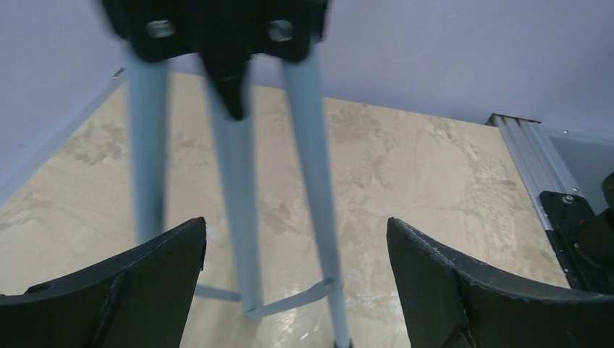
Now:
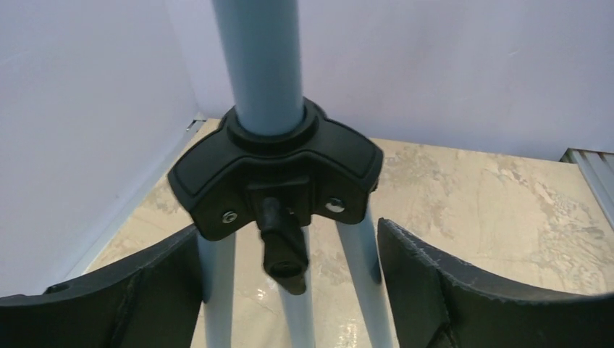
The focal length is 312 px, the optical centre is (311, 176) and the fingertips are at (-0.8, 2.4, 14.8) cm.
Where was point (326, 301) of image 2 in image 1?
[269, 250]
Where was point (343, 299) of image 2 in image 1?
[285, 248]
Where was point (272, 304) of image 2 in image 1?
[221, 241]
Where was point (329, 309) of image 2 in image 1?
[272, 257]
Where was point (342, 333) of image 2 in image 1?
[285, 288]
